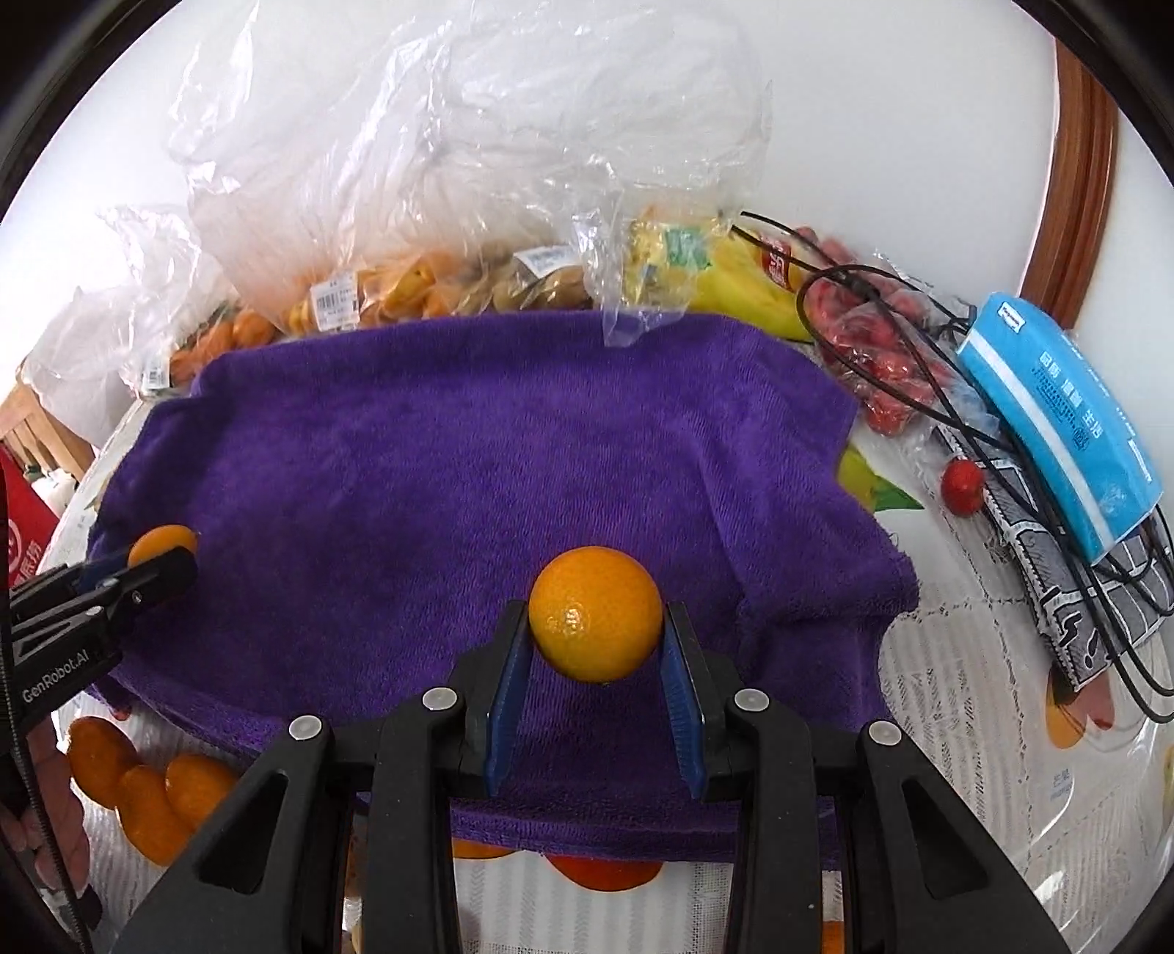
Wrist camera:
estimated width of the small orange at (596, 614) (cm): 3.2
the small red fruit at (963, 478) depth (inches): 6.3
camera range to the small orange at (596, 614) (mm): 100
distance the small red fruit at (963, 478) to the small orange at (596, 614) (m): 0.185
